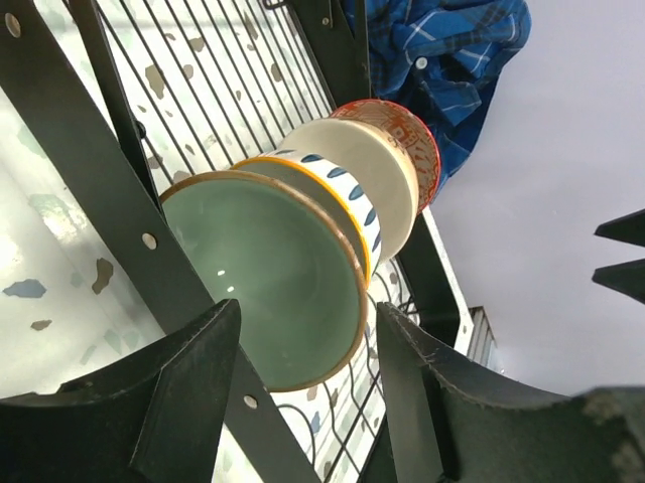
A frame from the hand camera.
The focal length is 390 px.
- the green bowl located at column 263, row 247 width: 4.2 inches
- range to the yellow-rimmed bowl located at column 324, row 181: 8.0 inches
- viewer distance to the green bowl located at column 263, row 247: 7.5 inches
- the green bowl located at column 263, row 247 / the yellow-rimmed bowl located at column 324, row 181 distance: 1.8 inches
